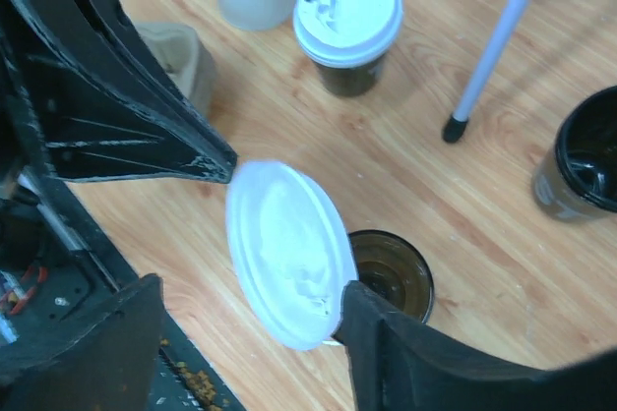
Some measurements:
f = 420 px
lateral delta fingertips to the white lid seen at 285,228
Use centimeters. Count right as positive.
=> 1.4
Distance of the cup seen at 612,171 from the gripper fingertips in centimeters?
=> 35.3
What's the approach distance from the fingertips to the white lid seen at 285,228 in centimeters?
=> 4.6
